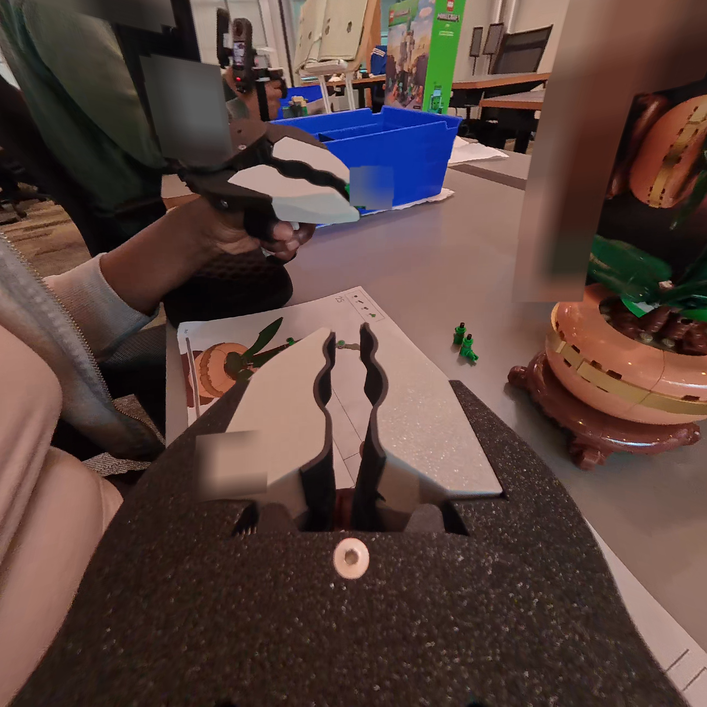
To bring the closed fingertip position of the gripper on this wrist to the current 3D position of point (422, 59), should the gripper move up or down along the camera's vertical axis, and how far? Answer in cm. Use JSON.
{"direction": "up", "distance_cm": 72.7}

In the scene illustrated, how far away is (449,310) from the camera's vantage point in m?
0.274

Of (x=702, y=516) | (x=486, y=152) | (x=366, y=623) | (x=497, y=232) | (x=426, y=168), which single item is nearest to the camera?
(x=366, y=623)

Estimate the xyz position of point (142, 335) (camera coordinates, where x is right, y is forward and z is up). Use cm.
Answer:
(-23.3, 32.7, 2.0)

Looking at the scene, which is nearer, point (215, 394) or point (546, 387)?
point (546, 387)

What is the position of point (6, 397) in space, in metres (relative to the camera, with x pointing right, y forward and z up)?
(-0.175, 0.149, -0.022)

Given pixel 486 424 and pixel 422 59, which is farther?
pixel 422 59

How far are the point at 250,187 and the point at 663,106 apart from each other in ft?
0.913

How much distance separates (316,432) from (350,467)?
10.7 cm

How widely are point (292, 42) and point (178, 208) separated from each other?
6781 millimetres

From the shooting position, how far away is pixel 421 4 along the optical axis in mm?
699

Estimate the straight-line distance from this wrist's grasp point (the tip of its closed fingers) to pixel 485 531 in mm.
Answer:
101

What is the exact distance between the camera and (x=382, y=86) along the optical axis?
3.537 metres

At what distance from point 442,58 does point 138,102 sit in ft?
2.331

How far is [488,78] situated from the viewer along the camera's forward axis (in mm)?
2119

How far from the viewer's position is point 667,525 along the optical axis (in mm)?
142

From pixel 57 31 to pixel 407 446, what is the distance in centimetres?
67.6

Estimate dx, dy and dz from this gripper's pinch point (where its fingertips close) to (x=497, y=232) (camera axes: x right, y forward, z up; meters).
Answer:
(0.190, 0.245, 0.148)

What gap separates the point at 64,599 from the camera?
156 mm

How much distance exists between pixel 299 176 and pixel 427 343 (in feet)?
0.522

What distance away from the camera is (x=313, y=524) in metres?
0.150

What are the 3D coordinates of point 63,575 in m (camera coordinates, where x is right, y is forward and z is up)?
(-0.156, 0.160, -0.120)

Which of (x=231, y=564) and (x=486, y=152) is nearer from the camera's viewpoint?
(x=231, y=564)

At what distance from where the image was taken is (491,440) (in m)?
0.075

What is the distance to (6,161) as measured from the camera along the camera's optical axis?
279.4 centimetres

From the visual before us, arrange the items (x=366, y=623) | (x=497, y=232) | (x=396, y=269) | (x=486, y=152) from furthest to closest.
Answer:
1. (x=486, y=152)
2. (x=497, y=232)
3. (x=396, y=269)
4. (x=366, y=623)

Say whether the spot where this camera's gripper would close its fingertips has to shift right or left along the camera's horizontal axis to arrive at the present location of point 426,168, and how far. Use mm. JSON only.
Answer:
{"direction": "right", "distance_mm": 115}
